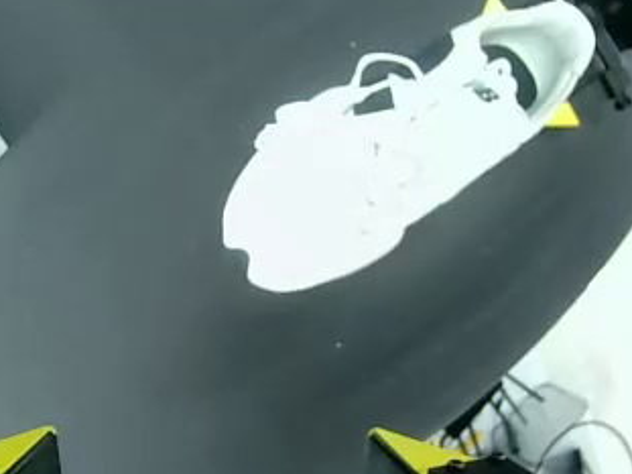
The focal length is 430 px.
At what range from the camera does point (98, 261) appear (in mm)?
281

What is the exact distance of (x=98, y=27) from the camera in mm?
283

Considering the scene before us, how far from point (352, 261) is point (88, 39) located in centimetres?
26.3

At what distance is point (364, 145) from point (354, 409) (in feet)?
0.639

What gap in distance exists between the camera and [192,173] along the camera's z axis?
29.3cm

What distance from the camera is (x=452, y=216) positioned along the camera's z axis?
32.3 centimetres

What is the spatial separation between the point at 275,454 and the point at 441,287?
0.180 metres

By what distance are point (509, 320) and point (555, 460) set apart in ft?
2.570

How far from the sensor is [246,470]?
29.6 centimetres

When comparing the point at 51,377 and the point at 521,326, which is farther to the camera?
the point at 521,326

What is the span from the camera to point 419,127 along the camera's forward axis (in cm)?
23.2

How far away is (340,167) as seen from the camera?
0.239m

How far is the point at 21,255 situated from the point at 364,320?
267 mm

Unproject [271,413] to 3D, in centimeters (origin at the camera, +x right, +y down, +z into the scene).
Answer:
(-3.0, 13.1, 29.9)

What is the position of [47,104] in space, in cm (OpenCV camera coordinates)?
(-20.1, -11.0, 27.6)

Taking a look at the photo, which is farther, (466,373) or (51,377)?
(466,373)

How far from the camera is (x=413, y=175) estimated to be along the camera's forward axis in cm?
23.7

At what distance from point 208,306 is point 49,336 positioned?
0.128 metres

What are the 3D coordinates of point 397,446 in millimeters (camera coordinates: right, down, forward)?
(23, 51, 98)

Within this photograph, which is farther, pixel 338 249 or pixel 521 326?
pixel 521 326

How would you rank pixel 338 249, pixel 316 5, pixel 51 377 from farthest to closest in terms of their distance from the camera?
pixel 316 5
pixel 51 377
pixel 338 249

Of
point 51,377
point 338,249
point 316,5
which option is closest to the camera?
point 338,249

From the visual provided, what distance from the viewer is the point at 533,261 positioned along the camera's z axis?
1.102ft
